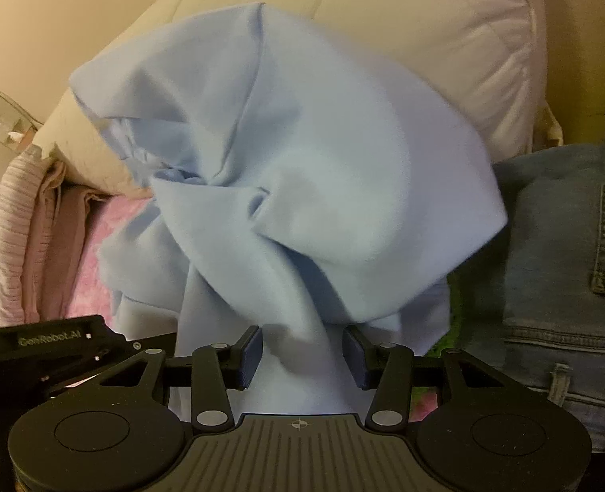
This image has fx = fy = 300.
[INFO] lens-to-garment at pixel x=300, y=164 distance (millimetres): 189
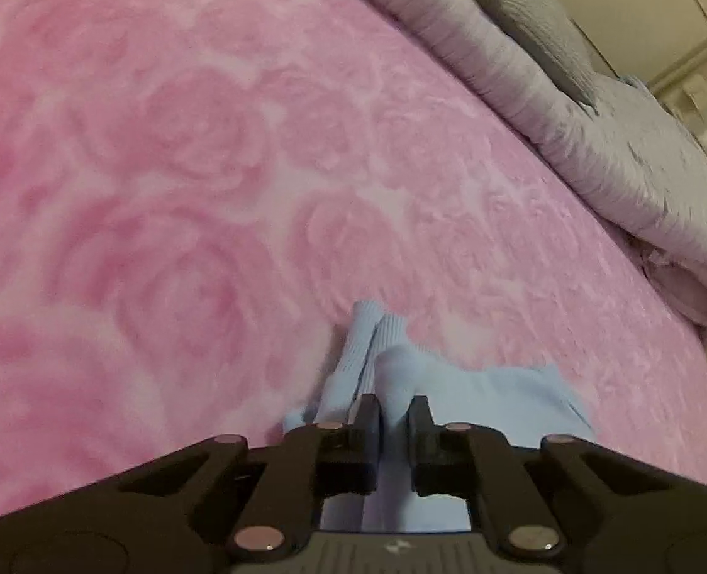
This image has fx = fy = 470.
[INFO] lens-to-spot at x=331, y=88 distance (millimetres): 385
